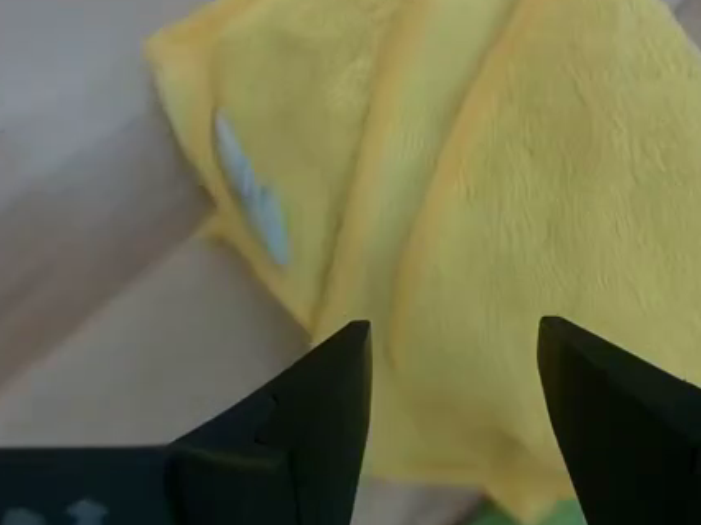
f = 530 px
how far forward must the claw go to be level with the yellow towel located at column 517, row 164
About 49 mm, forward only.
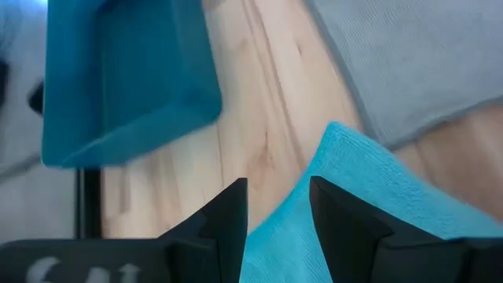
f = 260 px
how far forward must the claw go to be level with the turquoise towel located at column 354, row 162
About 45 mm, forward only.
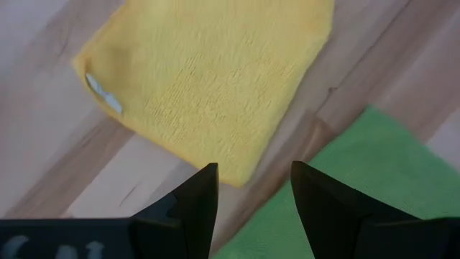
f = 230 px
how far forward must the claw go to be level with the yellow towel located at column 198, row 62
About 102 mm, forward only.
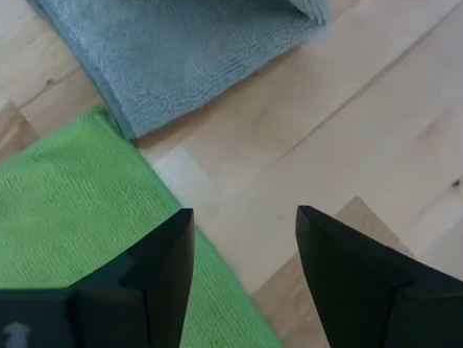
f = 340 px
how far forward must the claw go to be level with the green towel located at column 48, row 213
About 62 mm, forward only.
